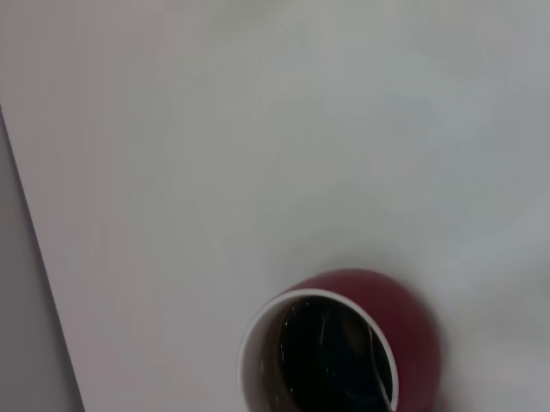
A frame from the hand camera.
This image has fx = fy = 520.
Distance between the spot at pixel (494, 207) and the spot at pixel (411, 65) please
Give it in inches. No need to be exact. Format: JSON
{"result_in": 4}
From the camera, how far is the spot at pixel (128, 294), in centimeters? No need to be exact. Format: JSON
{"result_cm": 40}
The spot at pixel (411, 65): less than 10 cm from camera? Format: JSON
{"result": false}
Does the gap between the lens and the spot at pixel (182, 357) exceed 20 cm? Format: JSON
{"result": true}
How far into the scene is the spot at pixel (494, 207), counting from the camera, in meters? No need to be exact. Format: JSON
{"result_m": 0.29}
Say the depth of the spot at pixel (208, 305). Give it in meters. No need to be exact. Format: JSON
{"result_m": 0.37}
